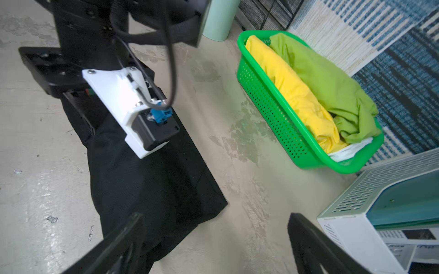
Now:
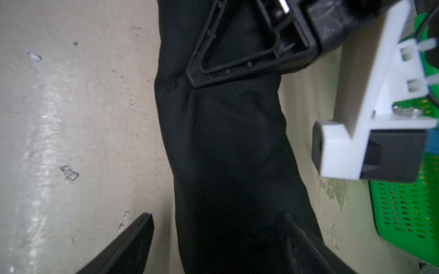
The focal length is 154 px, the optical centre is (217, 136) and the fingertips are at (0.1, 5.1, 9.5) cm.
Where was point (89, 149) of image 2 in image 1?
[60, 203]
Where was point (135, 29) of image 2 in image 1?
[69, 131]
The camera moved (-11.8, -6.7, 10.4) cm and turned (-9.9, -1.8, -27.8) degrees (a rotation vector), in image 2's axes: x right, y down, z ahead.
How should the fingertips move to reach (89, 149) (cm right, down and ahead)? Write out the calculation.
Match in image 1: (60, 203)
Lens distortion: small, but non-square pixels can throw off triangulation
Depth ≈ 11.4 cm
Right of the camera = (x - centre x) * depth / focal length = (89 - 217) * 11.4 / 154 = -9.5 cm
Down from the camera = (y - centre y) * depth / focal length = (149 - 136) * 11.4 / 154 = 1.0 cm
From the fingertips = (right, down, depth) - fingertips = (-9.5, 1.0, 11.4) - (0.1, 5.1, 9.5) = (-9.6, -4.1, 1.9) cm
If I closed now, would that point be between the fingertips? no
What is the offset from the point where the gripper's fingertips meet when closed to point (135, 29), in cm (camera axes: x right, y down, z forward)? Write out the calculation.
Match in image 1: (69, 131)
Lens distortion: small
With the camera's turn undone = (69, 131) rotated by (9.9, 1.8, 27.8) degrees = (96, 35)
Shift in x = 96 - 135 = -39 px
Pixels from centre = 96 - 217 = -121 px
Depth = (focal length * move right - pixels from centre * move ahead) / shift = (154 * (-11.8) - (-121) * 10.4) / (-39) = (-1817.2 - (-1258.4)) / (-39) = -558.8 / (-39) = 14.3 cm
Right of the camera ≈ -7.5 cm
Down from the camera ≈ -9.2 cm
From the fingertips = (right, down, depth) - fingertips = (-7.5, -9.2, 14.3) - (0.1, 5.1, 9.5) = (-7.6, -14.3, 4.8) cm
If I closed now, would that point be between the fingertips? no
